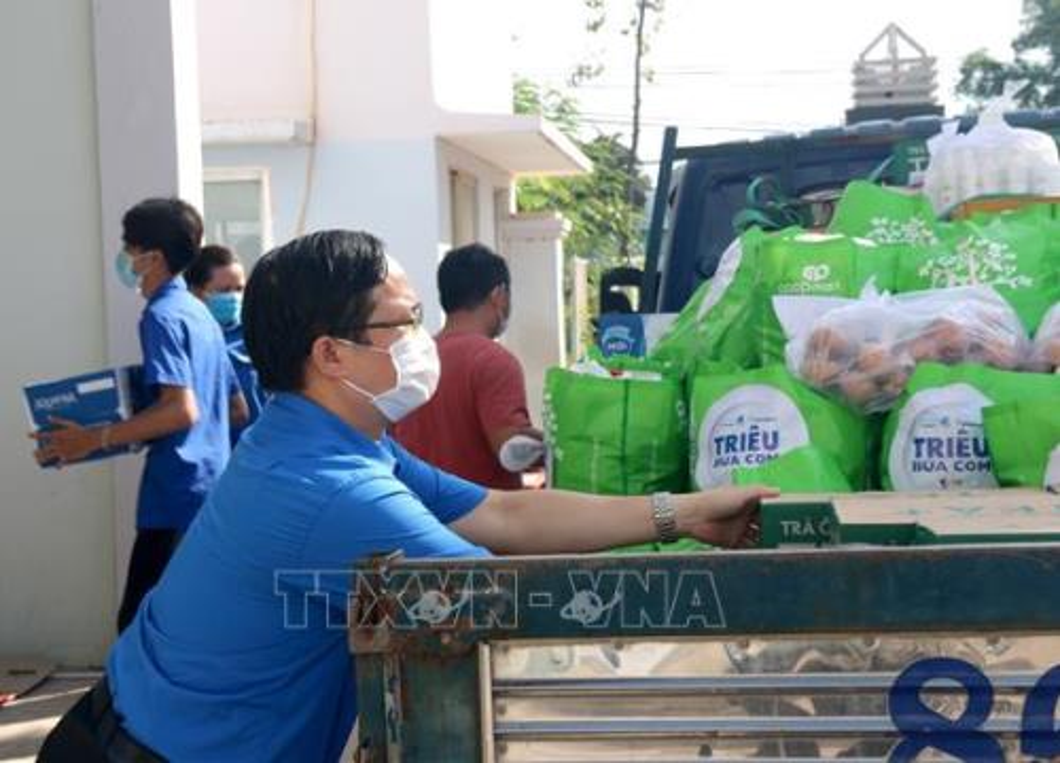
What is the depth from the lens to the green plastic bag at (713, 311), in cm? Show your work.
Opposite edges: (763, 231), (665, 365)
Real span parallel to the image plane: about 35.0 cm
Span in the image = sqrt((763 - 665)^2 + (365 - 231)^2) = 166 px
Focal length: about 1500 px
Distance = focal length * real span / span in the image = 1500 * 35.0 / 166 = 316.3 cm
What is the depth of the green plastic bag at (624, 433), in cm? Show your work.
Opposite edges: (543, 424), (686, 424)
Real span parallel to the image plane: about 27.8 cm
Span in the image = 686 - 543 = 143 px
Distance = focal length * real span / span in the image = 1500 * 27.8 / 143 = 291.6 cm
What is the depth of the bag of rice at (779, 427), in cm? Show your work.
Opposite edges: (688, 428), (870, 428)
Real span parallel to the image plane: about 32.3 cm
Span in the image = 870 - 688 = 182 px
Distance = focal length * real span / span in the image = 1500 * 32.3 / 182 = 266.2 cm
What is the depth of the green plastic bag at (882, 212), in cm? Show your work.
Opposite edges: (836, 205), (937, 225)
Real span parallel to the image plane: about 23.0 cm
Span in the image = sqrt((937 - 836)^2 + (225 - 205)^2) = 103 px
Distance = focal length * real span / span in the image = 1500 * 23.0 / 103 = 335.0 cm
